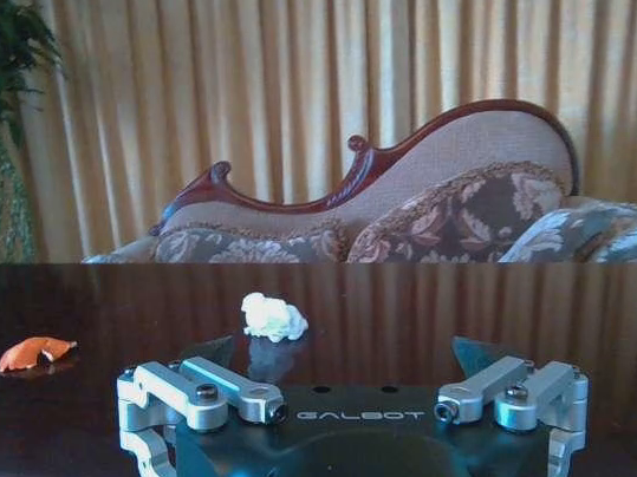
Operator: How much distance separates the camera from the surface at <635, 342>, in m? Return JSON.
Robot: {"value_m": 0.402}
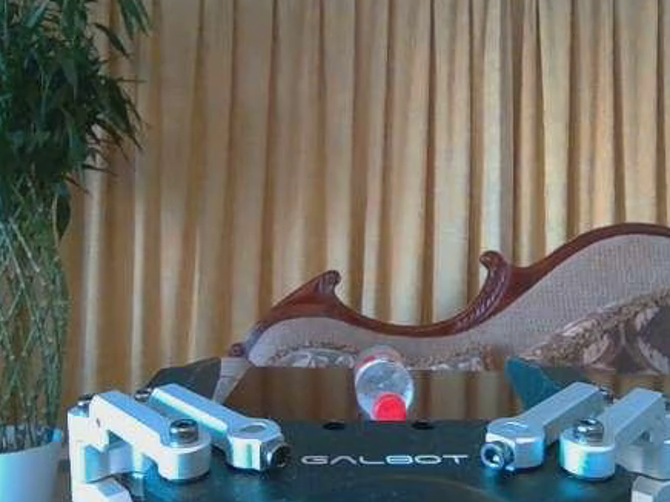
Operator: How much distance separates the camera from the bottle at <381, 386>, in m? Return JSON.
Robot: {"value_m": 0.686}
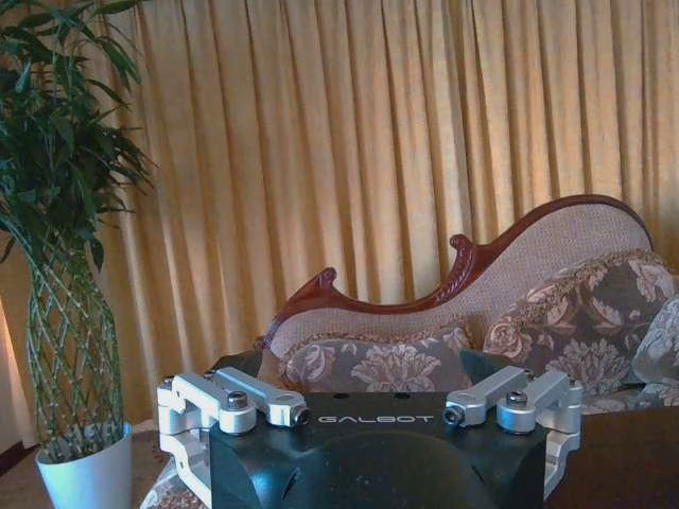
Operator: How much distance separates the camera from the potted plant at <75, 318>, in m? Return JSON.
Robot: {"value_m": 1.592}
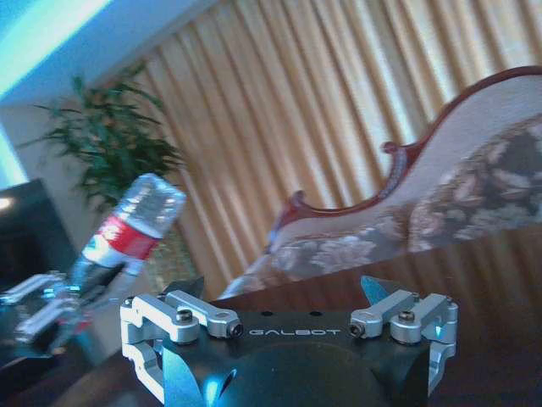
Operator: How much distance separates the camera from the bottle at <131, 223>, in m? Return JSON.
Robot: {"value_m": 0.379}
